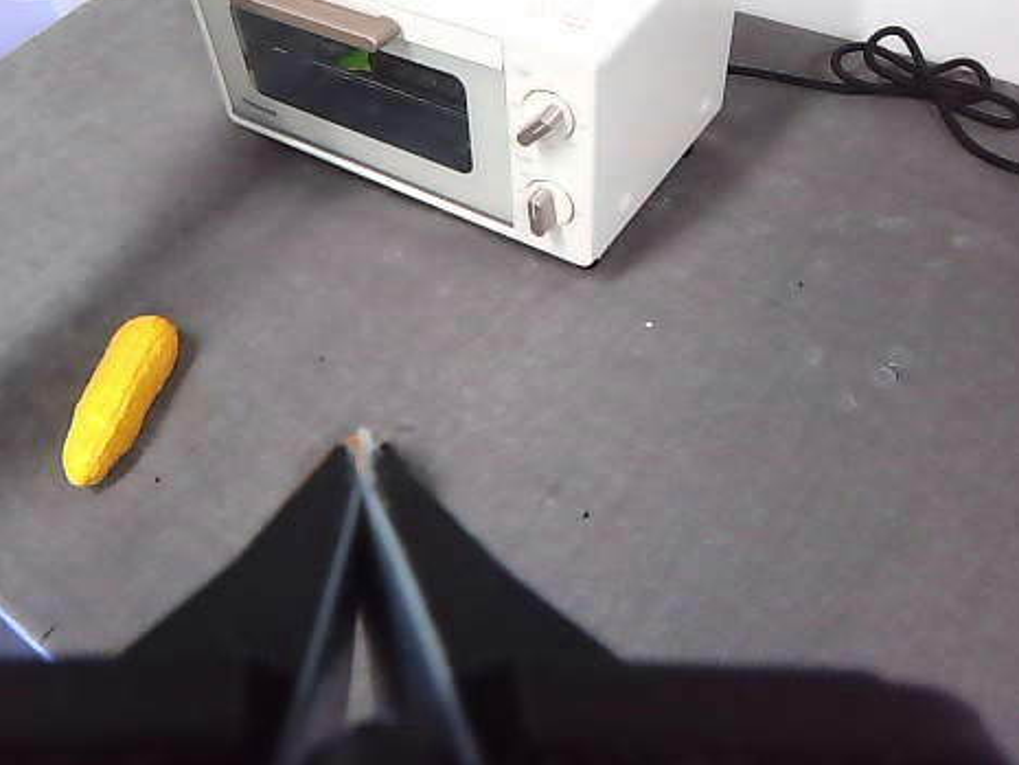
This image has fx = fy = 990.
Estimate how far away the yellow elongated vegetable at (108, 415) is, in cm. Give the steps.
Real size ~ 12.7 cm
Endpoints: (72, 484), (160, 319)
Size in pixels = sqrt((160 - 72)**2 + (484 - 319)**2) = 187 px
Depth = focal length * real size / size in pixels = 990 * 12.7 / 187 = 67.2 cm
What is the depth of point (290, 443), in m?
0.661
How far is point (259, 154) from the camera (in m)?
0.867
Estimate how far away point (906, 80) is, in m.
0.798
